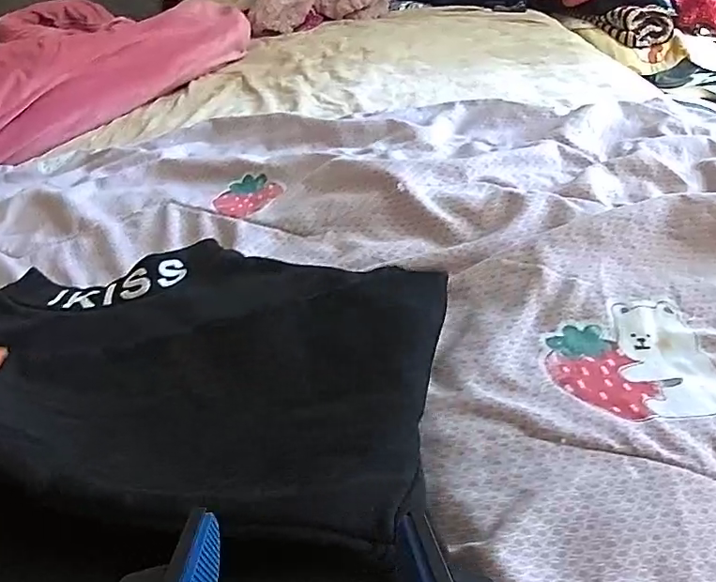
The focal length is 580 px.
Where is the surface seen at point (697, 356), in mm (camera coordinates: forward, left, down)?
(250, -170, 26)

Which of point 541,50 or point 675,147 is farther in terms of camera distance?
point 541,50

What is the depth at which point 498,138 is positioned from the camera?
0.514m

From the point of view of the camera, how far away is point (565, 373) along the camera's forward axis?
25.3 cm

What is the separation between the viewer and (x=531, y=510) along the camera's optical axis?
0.606 feet

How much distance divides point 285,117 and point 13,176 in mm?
374

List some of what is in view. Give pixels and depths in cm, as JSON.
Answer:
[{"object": "lilac strawberry-print cover", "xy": [688, 350], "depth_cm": 25.5}, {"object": "sleeve", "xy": [172, 406], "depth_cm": 25.1}]

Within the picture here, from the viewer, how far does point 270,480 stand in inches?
7.99

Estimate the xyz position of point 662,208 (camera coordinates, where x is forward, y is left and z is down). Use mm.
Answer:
(341, -200, -60)

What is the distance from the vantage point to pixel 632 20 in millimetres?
1255

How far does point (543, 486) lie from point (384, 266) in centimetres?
17.9

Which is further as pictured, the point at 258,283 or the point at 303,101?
the point at 303,101

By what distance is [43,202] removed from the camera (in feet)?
1.575

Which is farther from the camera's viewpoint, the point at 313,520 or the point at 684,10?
the point at 684,10

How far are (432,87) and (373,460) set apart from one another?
0.663m

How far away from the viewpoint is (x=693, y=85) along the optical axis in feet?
4.255

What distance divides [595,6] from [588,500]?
1.511 metres

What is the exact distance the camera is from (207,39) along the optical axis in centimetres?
104.8
